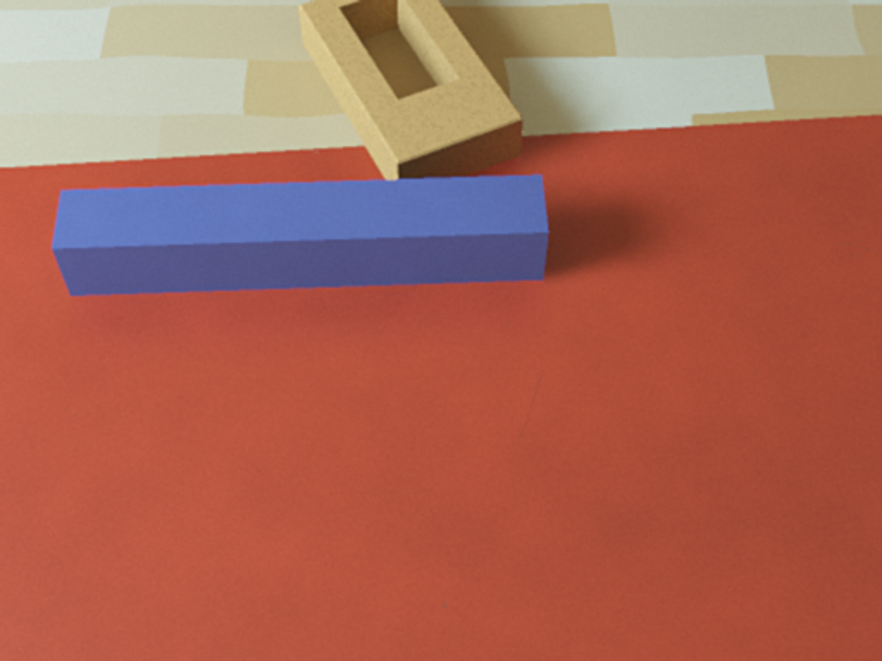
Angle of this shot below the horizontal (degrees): 55°
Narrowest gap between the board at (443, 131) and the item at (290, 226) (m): 0.009 m
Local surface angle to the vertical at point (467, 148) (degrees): 1°
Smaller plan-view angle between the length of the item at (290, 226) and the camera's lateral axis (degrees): 2°
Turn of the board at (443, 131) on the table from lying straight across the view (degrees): 64°
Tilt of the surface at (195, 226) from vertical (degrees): 90°
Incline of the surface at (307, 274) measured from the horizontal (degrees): 90°
